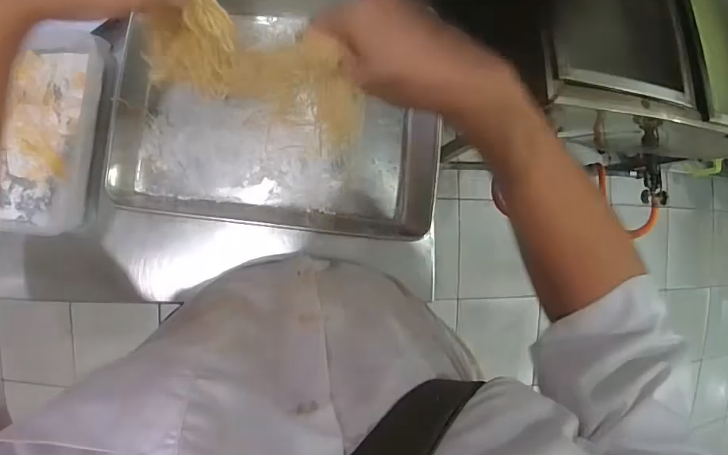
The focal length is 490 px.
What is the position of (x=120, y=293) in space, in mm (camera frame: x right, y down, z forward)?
(-280, 76, 512)

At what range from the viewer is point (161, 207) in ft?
1.74

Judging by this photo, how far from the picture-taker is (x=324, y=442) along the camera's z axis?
20.6cm

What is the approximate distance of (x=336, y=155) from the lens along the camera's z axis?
1.859 ft

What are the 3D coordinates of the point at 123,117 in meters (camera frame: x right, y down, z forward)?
(-0.275, -0.133, 0.511)

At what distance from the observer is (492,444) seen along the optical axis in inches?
8.27

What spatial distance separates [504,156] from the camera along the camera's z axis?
0.974 feet

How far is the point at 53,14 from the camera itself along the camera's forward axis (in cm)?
20.5

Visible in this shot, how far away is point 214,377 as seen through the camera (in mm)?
234

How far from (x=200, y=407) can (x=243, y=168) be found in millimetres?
380

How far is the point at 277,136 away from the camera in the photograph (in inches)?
21.85

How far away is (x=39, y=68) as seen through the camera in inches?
19.42

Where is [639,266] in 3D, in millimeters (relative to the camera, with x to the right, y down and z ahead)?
(209, 25, 322)
